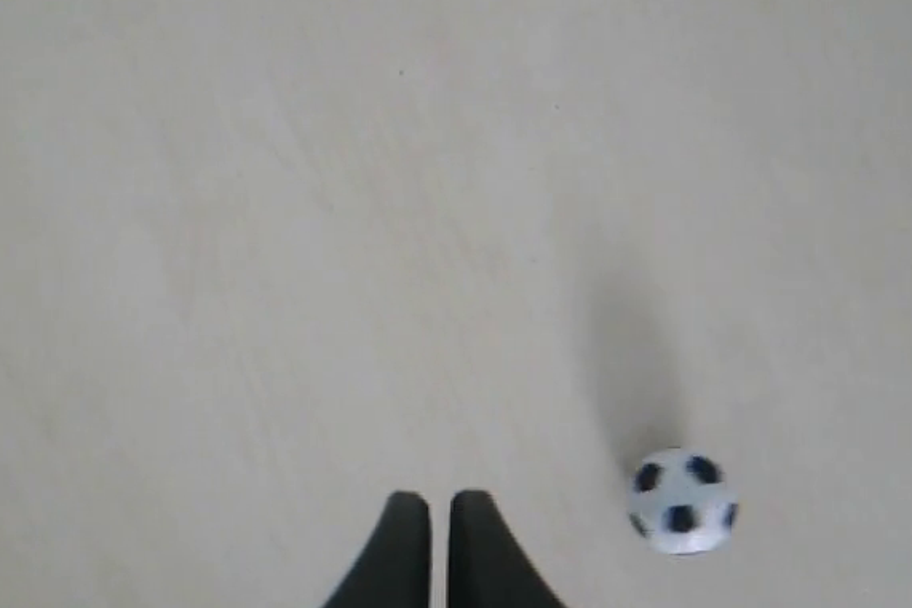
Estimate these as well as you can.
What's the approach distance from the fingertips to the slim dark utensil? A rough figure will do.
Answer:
Not found.
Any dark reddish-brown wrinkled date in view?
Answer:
No.
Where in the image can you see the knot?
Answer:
No knot visible.
